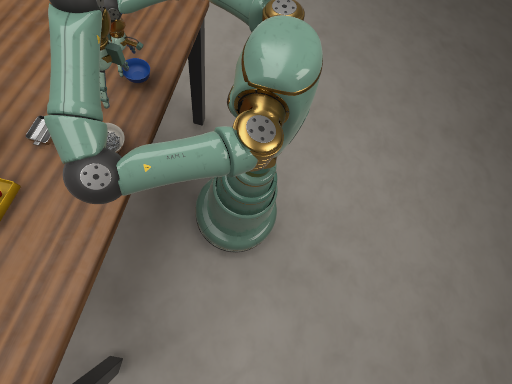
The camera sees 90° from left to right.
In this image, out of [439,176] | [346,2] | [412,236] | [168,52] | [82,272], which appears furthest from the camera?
[346,2]

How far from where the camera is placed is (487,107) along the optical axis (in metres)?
2.401

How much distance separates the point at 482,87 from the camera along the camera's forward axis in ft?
8.160

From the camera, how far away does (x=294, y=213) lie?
169.4 centimetres

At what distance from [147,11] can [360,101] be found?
1731 mm

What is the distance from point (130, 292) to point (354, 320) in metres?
1.292

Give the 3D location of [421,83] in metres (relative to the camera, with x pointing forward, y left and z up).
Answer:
(2.348, -1.515, 0.993)

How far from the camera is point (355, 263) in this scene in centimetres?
165.4

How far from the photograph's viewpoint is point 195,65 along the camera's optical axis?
1.301 meters

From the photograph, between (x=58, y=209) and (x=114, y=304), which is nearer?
(x=58, y=209)

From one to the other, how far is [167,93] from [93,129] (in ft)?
1.903

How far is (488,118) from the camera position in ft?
7.718

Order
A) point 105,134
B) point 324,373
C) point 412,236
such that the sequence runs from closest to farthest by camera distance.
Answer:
point 105,134 < point 324,373 < point 412,236

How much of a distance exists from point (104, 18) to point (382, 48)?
2.707 m

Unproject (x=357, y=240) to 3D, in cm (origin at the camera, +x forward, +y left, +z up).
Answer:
(171.0, -67.7, -32.4)

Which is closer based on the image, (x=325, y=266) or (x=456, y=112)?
(x=325, y=266)

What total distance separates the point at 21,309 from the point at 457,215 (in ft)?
8.052

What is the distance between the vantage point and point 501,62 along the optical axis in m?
2.682

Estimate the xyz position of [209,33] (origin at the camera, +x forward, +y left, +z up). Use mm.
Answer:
(2087, 379, 1290)

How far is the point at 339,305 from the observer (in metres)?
1.547

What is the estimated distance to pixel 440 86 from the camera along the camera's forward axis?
238.1 centimetres

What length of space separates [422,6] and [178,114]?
292.3 centimetres

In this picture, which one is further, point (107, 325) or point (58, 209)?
point (107, 325)
